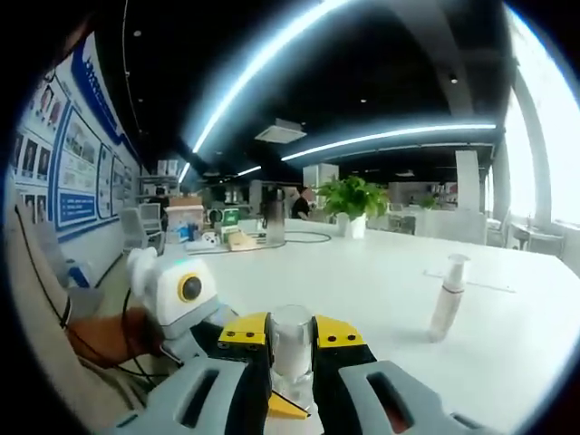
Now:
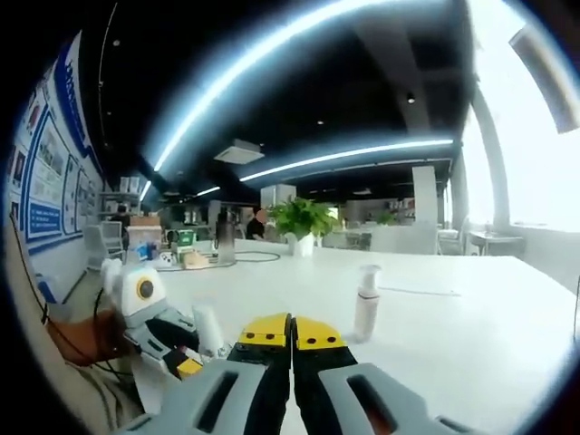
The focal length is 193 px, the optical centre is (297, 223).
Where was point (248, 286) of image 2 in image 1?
[303, 271]
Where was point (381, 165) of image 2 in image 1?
[425, 147]
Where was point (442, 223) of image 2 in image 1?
[483, 212]
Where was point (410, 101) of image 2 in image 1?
[453, 81]
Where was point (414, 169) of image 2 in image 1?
[457, 152]
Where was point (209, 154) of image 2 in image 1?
[249, 134]
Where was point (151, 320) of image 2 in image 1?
[198, 325]
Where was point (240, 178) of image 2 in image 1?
[282, 158]
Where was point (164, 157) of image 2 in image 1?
[202, 139]
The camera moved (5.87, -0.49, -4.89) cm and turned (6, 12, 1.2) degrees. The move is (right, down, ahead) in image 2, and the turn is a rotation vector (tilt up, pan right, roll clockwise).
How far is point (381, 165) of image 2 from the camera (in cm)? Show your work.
Match in image 1: (425, 147)
Lens distortion: too large to triangulate
Depth ≈ 477.3 cm
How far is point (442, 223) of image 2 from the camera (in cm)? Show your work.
Match in image 1: (483, 212)
Lens distortion: too large to triangulate
Depth ≈ 456.1 cm
